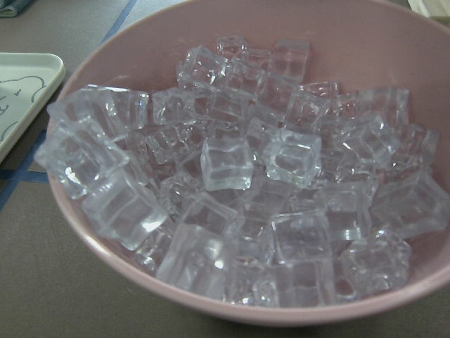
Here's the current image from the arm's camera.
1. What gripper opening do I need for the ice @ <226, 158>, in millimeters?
Something like 27 mm.
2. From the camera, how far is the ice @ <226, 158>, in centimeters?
Somewhere near 16.9 cm.
